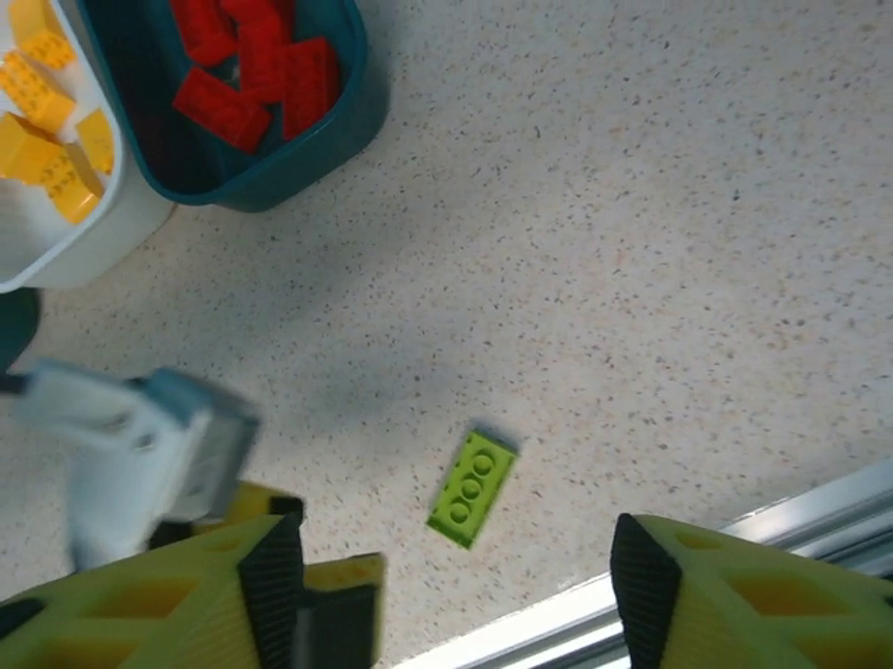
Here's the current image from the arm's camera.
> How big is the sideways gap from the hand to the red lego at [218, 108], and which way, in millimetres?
Left: 161 mm
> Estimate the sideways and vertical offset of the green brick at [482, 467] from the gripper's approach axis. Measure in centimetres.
Right: 1.7 cm / down: 13.7 cm
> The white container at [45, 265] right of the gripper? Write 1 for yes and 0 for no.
0
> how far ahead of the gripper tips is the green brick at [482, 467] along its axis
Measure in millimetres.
187 mm
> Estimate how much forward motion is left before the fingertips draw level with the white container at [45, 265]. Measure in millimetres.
268 mm
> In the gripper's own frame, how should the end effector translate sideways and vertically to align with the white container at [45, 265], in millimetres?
Left: 266 mm / down: 40 mm
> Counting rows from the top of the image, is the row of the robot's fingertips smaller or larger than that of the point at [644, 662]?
Smaller
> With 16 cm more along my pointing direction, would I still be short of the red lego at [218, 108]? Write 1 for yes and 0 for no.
1
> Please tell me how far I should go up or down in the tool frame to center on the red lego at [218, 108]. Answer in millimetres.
Up: 51 mm
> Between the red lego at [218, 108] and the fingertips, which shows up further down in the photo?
The fingertips
